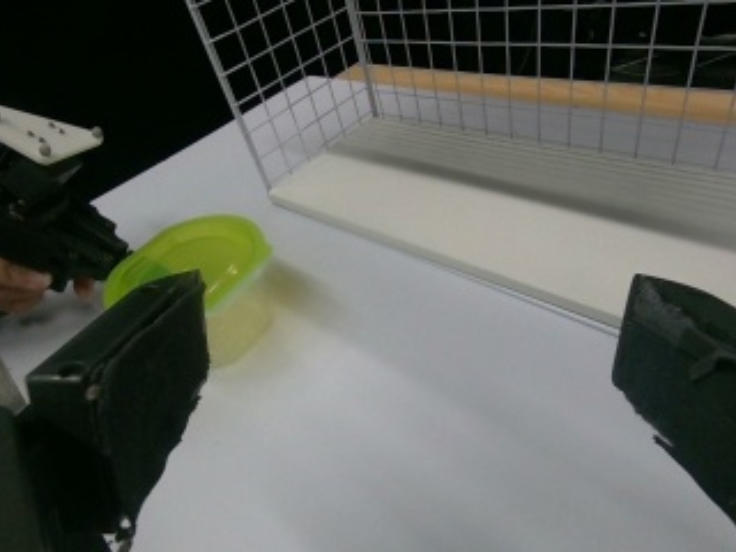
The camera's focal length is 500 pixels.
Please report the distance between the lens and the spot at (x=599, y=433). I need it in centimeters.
23.7 centimeters.
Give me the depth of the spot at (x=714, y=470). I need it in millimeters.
70 millimeters.
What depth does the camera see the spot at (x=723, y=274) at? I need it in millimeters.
273 millimeters.
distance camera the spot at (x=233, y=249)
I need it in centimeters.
33.8 centimeters.
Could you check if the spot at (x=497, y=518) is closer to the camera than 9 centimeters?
No.
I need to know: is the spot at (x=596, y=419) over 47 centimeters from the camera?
No.
